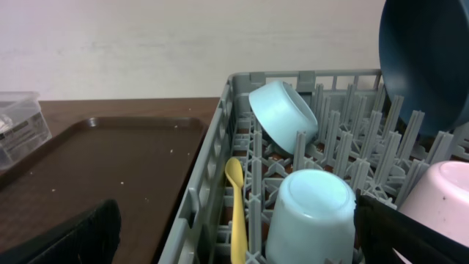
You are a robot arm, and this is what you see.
side shift to align with the dark blue bowl at pixel column 423, row 26	26.2 cm right
the brown tray at pixel column 121, row 158 lateral position vs fingertips	19.6 cm left
required lateral move for the small white bowl at pixel column 283, row 114	right
remaining stroke from the fingertips to the small white bowl at pixel column 283, row 114	22.5 cm
fingertip plane to the brown tray at pixel column 121, row 158	28.2 cm
gap fingertips the pale yellow spoon at pixel column 233, row 169	23.6 cm
the dark blue bowl at pixel column 423, row 26 forward distance from tips along the gripper's pointing direction	28.4 cm
